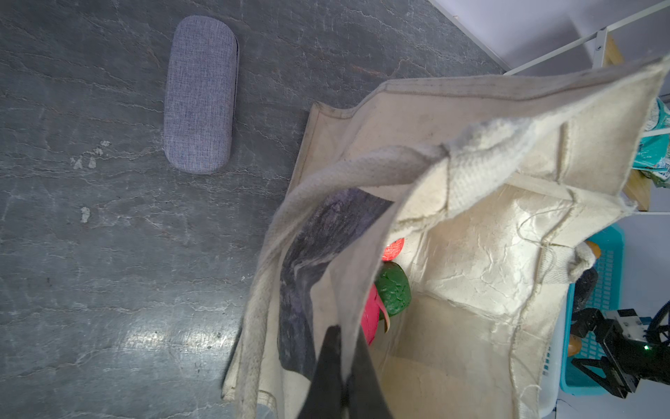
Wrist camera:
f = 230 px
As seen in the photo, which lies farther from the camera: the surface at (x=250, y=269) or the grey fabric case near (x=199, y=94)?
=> the surface at (x=250, y=269)
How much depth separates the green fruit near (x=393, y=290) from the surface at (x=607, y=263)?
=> 12.7 inches
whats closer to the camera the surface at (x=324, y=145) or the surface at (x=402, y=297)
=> the surface at (x=402, y=297)
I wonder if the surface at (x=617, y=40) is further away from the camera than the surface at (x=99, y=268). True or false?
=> true
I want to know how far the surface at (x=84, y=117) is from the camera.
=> 9.1 inches
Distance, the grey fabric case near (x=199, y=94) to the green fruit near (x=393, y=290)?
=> 11.5 inches
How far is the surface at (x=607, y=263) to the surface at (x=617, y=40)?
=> 19.2 inches
